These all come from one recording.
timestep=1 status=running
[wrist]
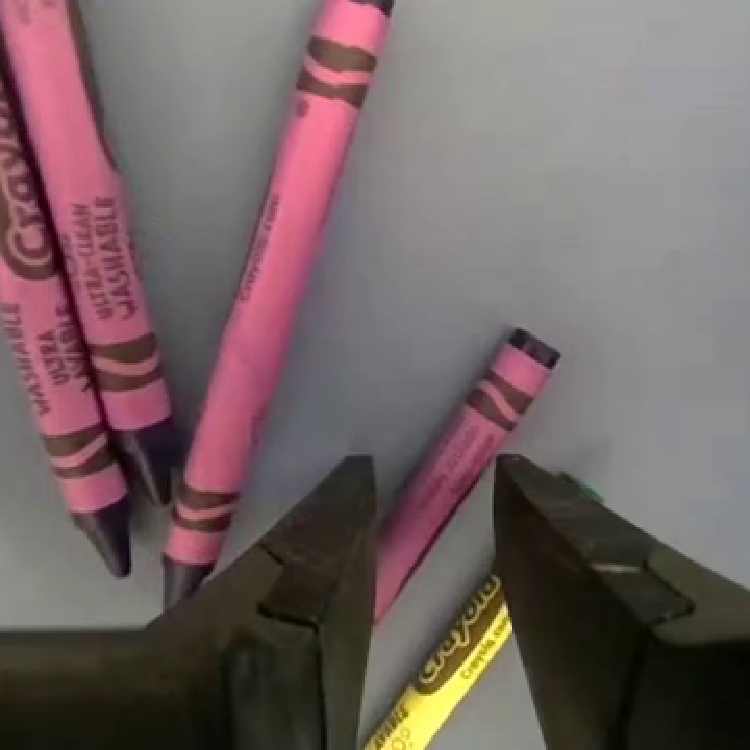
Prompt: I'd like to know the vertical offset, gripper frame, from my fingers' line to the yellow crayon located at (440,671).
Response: 36 millimetres down.

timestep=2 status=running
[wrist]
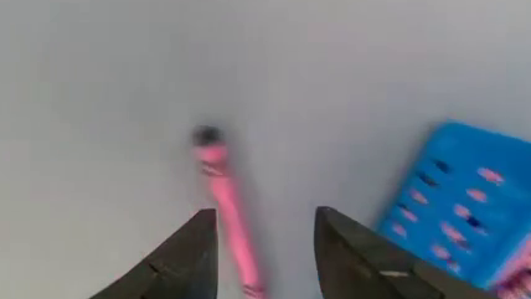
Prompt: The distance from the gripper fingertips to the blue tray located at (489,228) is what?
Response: About 68 millimetres.

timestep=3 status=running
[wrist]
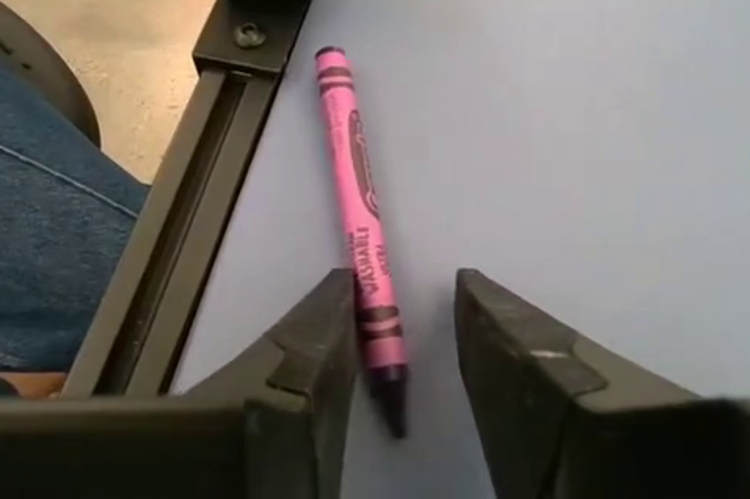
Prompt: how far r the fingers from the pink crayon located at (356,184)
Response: About 28 millimetres.

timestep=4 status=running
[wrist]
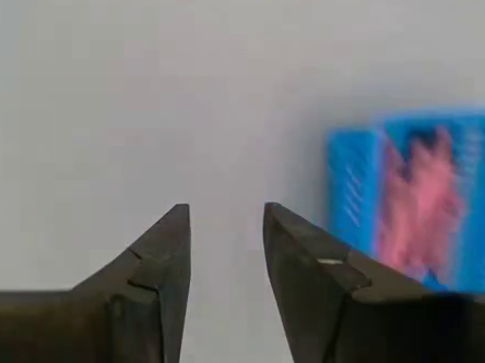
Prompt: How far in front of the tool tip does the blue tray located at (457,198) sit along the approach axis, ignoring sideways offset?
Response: About 96 millimetres.

